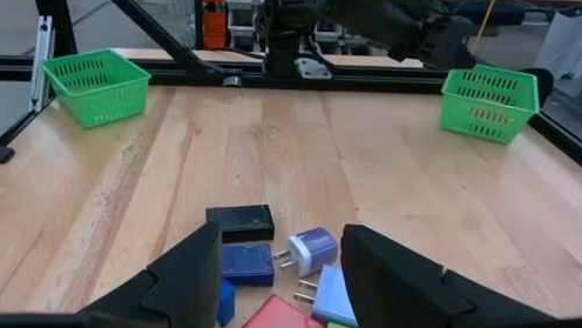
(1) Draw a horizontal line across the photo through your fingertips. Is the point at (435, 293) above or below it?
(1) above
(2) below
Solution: (2)
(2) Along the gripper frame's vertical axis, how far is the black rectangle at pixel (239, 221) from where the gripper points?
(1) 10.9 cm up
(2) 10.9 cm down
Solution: (2)
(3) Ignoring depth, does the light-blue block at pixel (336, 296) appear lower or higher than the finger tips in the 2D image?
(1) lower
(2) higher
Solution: (1)
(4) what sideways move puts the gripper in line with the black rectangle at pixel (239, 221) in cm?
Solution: 1.5 cm left
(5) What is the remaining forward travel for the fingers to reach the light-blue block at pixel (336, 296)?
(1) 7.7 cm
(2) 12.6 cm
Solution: (2)
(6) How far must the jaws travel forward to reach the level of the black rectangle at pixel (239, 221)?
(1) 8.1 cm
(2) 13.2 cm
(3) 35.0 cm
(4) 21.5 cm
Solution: (4)
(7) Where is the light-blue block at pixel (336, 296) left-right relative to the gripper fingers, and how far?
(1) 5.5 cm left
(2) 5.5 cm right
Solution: (2)
